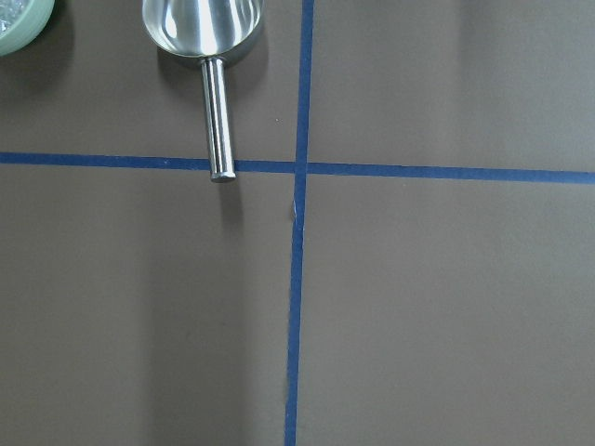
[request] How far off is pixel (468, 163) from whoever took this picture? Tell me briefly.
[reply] 0.372m or so.
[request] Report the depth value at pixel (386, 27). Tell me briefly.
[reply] 0.374m.
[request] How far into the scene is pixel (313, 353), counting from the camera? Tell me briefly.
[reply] Estimated at 0.372m.
